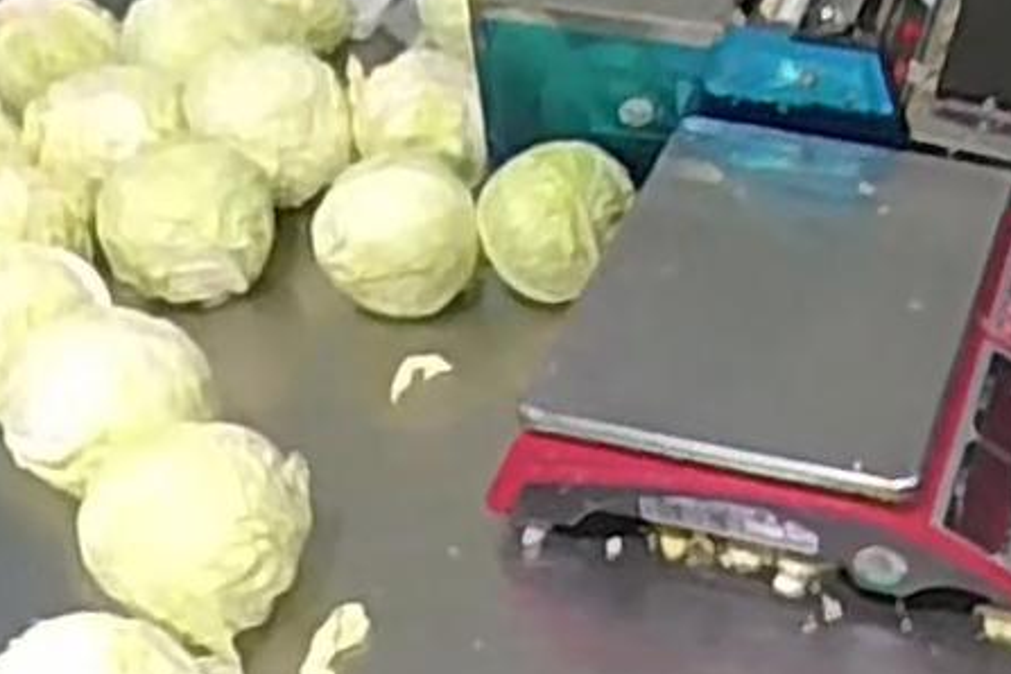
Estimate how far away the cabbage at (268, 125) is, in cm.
112.1
